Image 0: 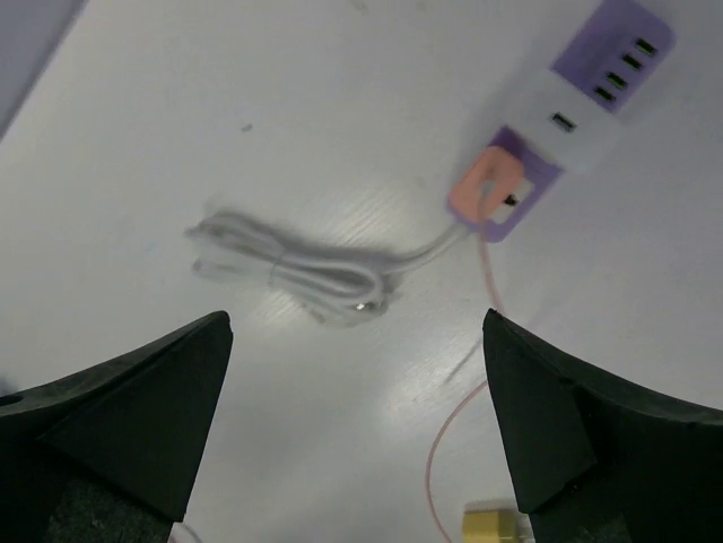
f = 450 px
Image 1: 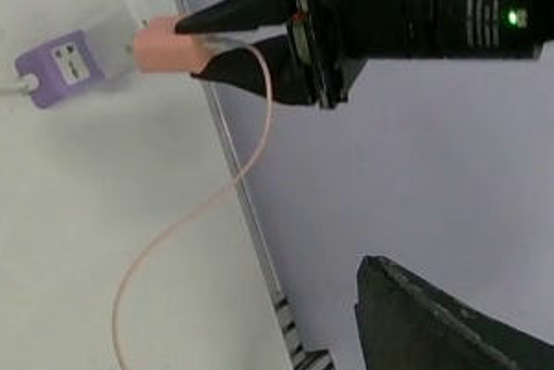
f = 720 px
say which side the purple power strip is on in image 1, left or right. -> left
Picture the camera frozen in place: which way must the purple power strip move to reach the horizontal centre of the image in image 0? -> left
